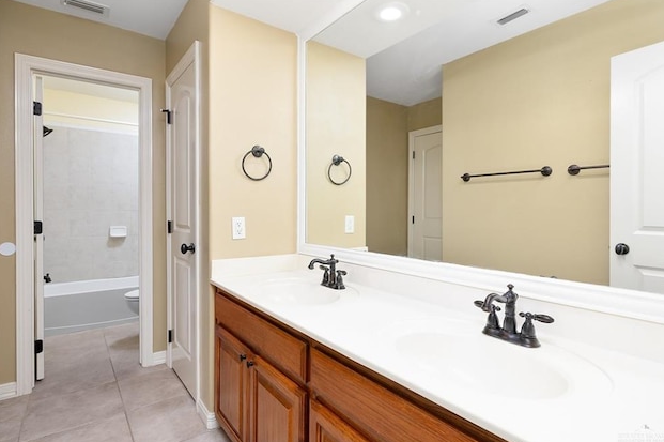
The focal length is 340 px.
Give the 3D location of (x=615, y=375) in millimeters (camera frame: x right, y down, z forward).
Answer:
(611, 332, 733)

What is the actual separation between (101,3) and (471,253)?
2577 millimetres

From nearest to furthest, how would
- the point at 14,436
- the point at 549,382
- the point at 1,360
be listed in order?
the point at 549,382 < the point at 14,436 < the point at 1,360

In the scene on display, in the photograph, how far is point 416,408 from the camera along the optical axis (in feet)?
2.38

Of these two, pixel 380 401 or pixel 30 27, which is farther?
pixel 30 27

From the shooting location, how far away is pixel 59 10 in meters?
2.24

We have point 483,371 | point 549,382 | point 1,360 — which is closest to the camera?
point 549,382

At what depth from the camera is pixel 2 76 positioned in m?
2.12

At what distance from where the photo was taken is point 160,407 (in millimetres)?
2073

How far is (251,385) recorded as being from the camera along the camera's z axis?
1.39m

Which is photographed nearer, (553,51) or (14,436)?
(553,51)

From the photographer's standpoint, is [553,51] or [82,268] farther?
[82,268]

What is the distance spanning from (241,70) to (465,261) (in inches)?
59.6

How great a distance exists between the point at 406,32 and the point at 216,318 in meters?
1.67

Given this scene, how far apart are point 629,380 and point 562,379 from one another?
0.39 ft

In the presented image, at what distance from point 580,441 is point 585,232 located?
636 millimetres

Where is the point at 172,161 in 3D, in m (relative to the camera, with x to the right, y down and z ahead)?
(-1.12, -0.42, 2.45)

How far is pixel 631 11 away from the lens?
2.90ft

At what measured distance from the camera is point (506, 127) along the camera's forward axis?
3.81 ft

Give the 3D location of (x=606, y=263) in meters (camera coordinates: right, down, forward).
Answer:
(0.74, 0.12, 0.92)

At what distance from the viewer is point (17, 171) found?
7.09 feet

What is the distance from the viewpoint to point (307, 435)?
1.07 meters

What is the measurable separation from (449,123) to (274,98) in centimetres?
109
